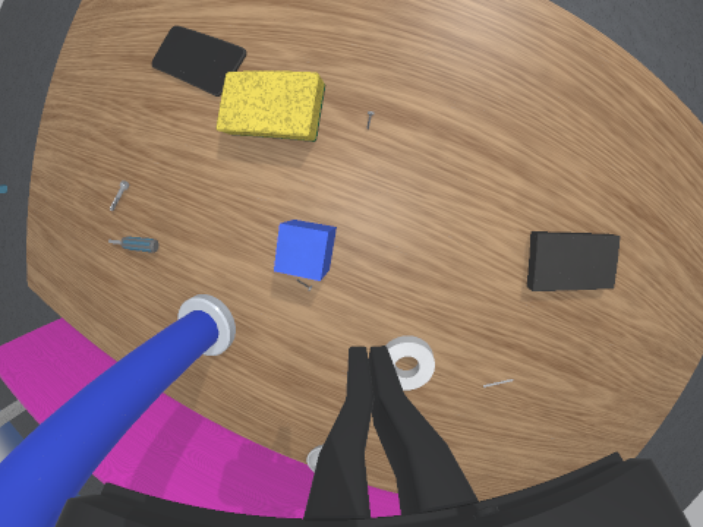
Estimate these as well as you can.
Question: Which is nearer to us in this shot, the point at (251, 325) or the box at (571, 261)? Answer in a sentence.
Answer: The point at (251, 325) and the box at (571, 261) differ in depth, and the closer of them is the box at (571, 261).

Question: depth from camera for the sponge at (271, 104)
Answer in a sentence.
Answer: From the lens, the sponge at (271, 104) is about 12.1in away.

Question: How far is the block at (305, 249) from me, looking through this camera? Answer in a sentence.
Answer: The block at (305, 249) lies at roughly 12.8in from the camera.

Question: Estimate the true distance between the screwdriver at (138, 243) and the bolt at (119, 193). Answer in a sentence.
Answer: The screwdriver at (138, 243) and the bolt at (119, 193) are 3.6in apart.

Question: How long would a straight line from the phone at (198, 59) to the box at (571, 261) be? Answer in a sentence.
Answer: Between the phone at (198, 59) and the box at (571, 261), the distance is 21.5in.

